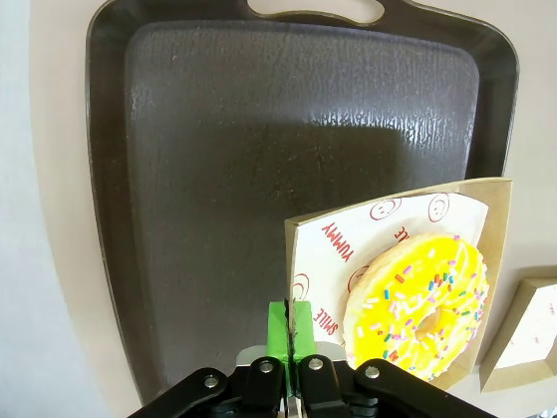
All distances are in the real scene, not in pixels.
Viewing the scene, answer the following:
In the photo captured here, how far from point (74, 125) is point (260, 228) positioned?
0.531 ft

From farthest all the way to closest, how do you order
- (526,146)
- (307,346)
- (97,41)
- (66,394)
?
(66,394) → (526,146) → (97,41) → (307,346)

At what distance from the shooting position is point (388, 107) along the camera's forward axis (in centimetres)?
23.4

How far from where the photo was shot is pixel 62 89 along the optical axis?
0.223 meters

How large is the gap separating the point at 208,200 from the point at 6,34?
0.931 metres

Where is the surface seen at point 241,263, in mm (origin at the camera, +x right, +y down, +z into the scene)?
(-29, 42, 276)

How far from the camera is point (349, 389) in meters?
0.093

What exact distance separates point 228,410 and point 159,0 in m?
0.221

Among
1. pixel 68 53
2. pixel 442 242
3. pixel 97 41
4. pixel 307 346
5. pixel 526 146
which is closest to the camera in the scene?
pixel 307 346

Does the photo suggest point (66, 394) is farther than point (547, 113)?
Yes

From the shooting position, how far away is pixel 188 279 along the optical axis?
0.281 meters

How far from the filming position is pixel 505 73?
0.203 meters

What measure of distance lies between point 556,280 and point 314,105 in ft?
0.990

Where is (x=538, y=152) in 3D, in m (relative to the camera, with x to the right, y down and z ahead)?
(0.219, -0.049, 0.245)

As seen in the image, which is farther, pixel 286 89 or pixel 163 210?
pixel 163 210

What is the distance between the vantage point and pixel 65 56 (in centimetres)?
21.4

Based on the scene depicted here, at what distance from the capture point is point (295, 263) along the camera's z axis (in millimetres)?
141

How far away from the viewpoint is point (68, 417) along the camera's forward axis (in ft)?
4.149

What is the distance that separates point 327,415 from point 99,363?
337 millimetres

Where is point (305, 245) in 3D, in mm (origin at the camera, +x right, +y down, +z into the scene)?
(10, 14, 140)

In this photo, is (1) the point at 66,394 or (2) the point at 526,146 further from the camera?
(1) the point at 66,394

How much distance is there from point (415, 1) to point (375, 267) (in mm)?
184

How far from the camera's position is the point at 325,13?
208mm
